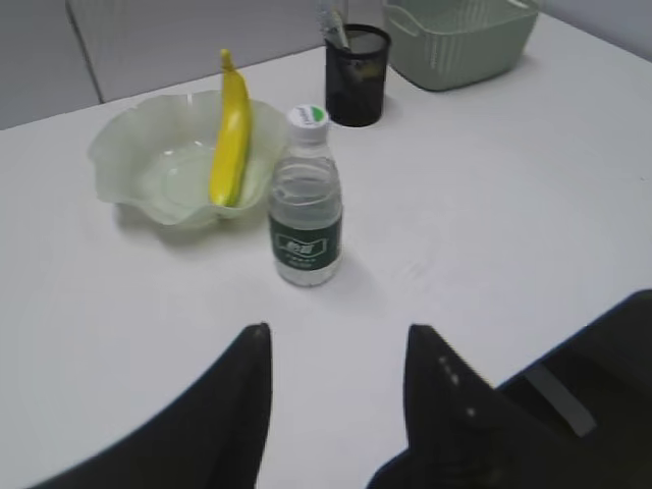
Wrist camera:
- To grasp the bottle, what opening width is needed?
- 2.3 in
- Camera-wise, the plate or the bottle, which is closer?
- the bottle
- Can you estimate how far the bottle seen at (307,199) is from the plate seen at (127,164)?
- 9.8 in
